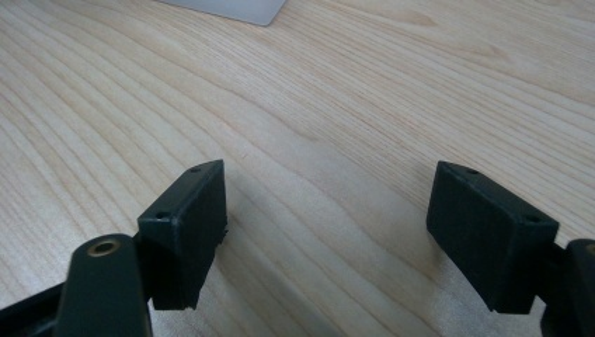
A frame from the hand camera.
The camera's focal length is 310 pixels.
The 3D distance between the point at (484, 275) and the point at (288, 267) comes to 5 cm.
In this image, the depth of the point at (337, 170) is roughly 11 cm.
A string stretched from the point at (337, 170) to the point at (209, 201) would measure 5 cm.
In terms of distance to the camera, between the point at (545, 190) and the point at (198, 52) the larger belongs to the point at (198, 52).
